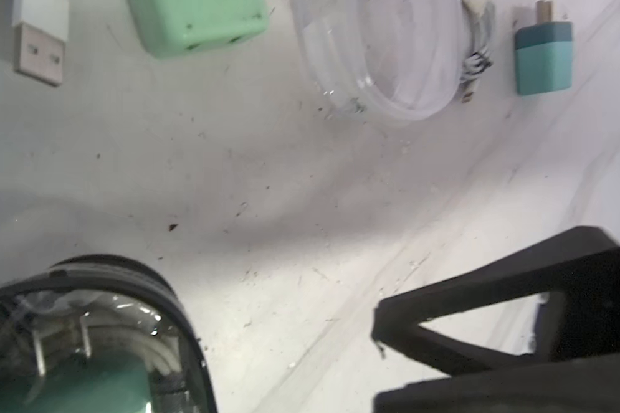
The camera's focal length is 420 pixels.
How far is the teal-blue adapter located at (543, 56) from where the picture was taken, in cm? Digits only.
30.4

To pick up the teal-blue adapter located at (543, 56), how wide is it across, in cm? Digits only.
4.3

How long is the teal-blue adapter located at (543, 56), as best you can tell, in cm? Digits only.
6.5

